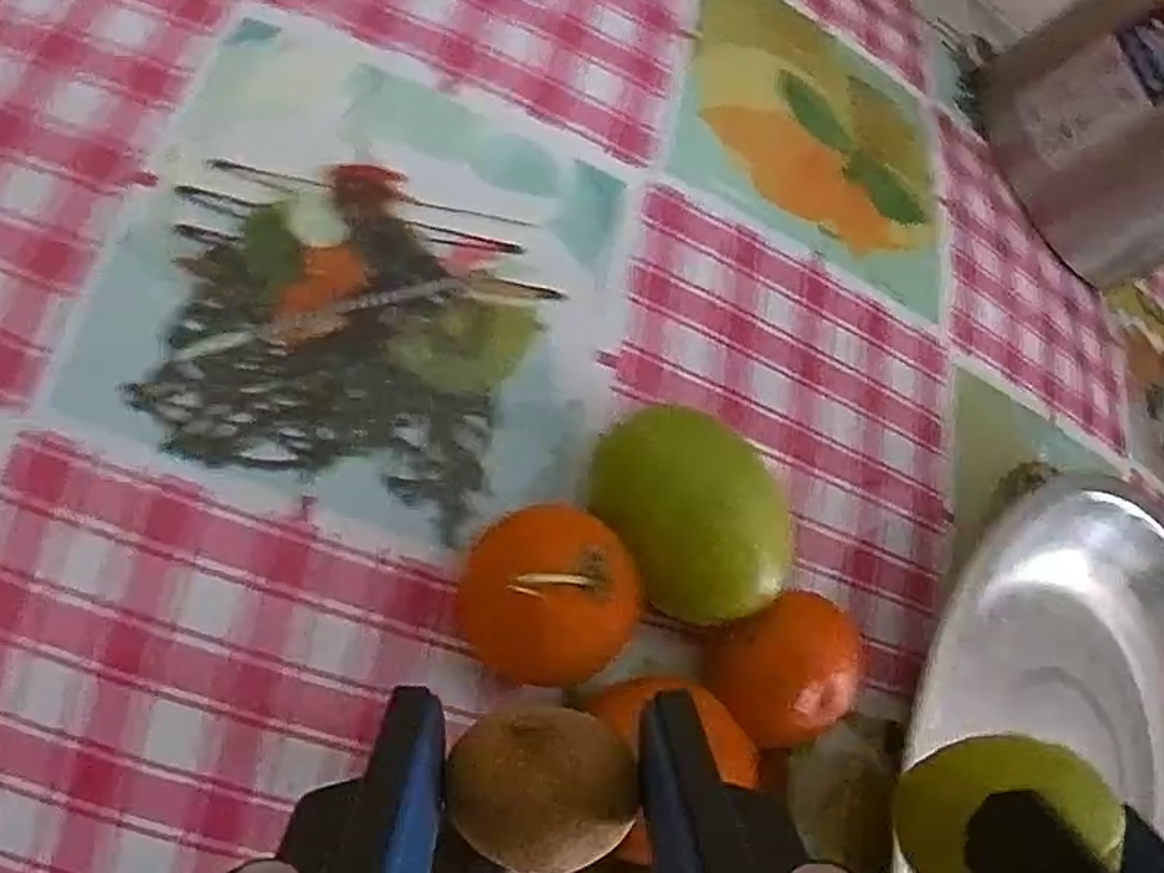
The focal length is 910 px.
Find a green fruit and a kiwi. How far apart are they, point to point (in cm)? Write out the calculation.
Green fruit: pixel (681, 485), depth ~ 18.7 cm
Kiwi: pixel (543, 785), depth ~ 10.7 cm
Gap across the image ~ 4.7 cm
Depth gap = 18.7 - 10.7 = 8.0 cm
Total distance = sqrt(gap across the image**2 + depth gap**2) = sqrt(4.7**2 + 8.0**2) = 9.3 cm
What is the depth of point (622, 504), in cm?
19.2
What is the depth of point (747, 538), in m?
0.187
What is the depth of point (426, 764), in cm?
10.4
